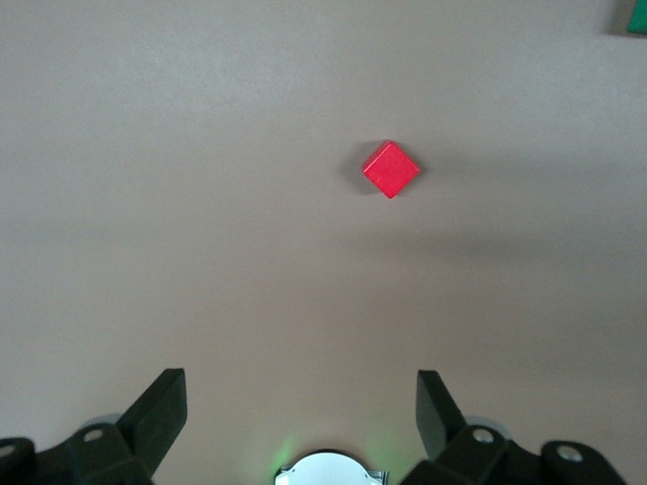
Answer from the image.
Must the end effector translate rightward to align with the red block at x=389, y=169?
yes
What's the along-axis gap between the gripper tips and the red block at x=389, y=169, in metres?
0.310m
